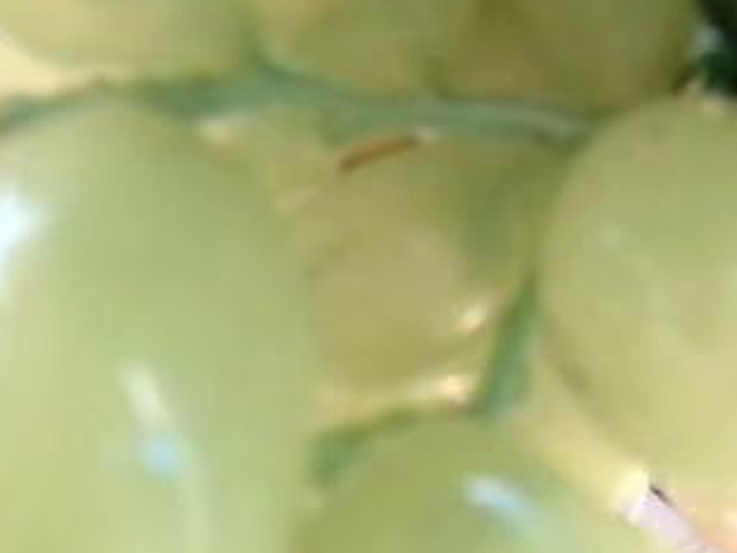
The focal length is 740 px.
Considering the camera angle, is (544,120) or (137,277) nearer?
(137,277)

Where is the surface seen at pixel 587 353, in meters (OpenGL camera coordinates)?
(0.021, -0.007, -0.069)

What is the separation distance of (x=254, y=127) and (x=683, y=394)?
4.5 cm

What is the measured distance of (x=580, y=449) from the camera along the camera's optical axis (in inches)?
2.98

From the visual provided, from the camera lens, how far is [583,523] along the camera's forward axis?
63mm

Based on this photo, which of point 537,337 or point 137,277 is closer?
point 137,277

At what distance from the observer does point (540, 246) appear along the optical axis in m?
0.072

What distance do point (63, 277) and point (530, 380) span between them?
0.150ft

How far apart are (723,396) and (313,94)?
0.151 ft

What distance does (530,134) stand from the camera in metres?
0.075

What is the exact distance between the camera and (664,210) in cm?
6.4

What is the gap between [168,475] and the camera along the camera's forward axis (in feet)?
0.171

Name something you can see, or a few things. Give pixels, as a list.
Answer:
- grapes [127, 382]

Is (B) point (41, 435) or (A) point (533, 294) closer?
(B) point (41, 435)

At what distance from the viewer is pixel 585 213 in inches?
2.65

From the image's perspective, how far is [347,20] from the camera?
0.221ft

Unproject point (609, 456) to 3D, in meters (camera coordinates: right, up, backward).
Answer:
(0.024, -0.018, -0.076)
